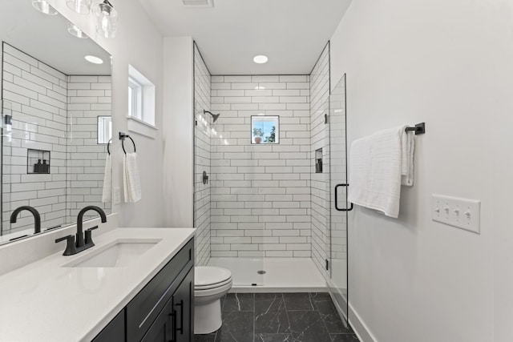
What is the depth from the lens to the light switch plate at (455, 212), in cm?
99.9
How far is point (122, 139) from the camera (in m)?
1.790
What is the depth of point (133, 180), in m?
1.770
